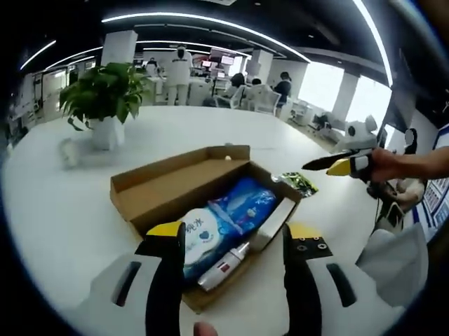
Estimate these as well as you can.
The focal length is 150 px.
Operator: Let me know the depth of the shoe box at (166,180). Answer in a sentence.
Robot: The shoe box at (166,180) lies at roughly 309 mm from the camera.
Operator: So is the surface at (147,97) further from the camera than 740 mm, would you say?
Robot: No.
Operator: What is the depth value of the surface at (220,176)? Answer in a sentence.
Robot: From the lens, the surface at (220,176) is about 290 mm away.
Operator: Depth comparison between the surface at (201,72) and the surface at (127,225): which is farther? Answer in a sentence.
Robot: For the surface at (201,72) versus the surface at (127,225), the deeper object is the surface at (201,72).
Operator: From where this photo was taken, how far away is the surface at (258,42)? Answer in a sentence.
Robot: Along the camera's viewing axis, the surface at (258,42) is 4384 mm out.
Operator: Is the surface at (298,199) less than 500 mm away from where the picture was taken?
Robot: Yes.
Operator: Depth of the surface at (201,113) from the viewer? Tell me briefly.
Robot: The surface at (201,113) sits 887 mm from the camera.
